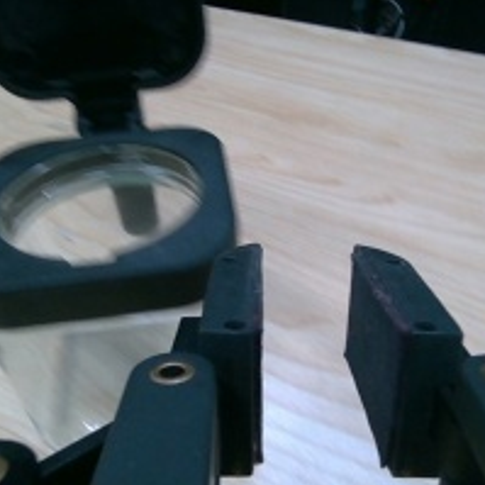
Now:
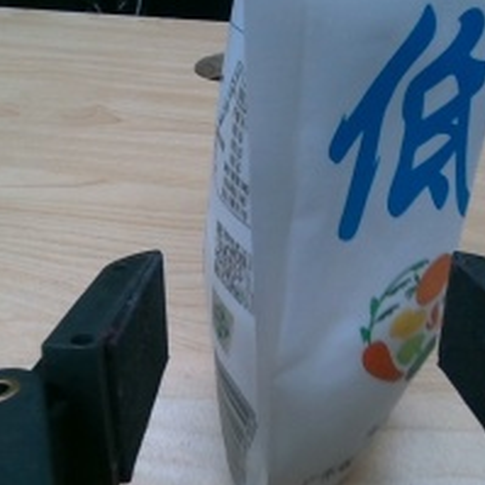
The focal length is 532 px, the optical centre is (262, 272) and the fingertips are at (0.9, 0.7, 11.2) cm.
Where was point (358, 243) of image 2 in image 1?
out of view
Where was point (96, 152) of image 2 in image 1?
out of view
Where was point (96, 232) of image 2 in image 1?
out of view
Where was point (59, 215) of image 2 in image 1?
[476, 269]
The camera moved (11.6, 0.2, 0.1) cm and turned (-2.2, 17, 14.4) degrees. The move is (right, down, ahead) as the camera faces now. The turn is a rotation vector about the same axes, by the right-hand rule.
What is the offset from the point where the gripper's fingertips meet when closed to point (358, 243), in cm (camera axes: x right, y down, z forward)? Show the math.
In image 1: out of view, so can't triangulate
Estimated depth ≈ 10.5 cm
Right of the camera = (x - centre x) * depth / focal length = (358 - 262) * 10.5 / 532 = 1.9 cm
Down from the camera = (y - centre y) * depth / focal length = (243 - 272) * 10.5 / 532 = -0.6 cm
From the fingertips = (right, down, depth) - fingertips = (1.9, -0.6, 10.5) - (0.9, 0.7, 11.2) = (1.0, -1.3, -0.7) cm
Between the fingers? maybe
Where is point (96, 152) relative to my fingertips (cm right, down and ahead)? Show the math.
In image 1: out of view, so can't triangulate
Estimated depth ≈ 29.6 cm
Right of the camera = (x - centre x) * depth / focal length = (96 - 262) * 29.6 / 532 = -9.2 cm
Down from the camera = (y - centre y) * depth / focal length = (152 - 272) * 29.6 / 532 = -6.7 cm
From the fingertips = (right, down, depth) - fingertips = (-9.2, -6.7, 29.6) - (0.9, 0.7, 11.2) = (-10.1, -7.4, 18.4) cm
Between the fingers? no
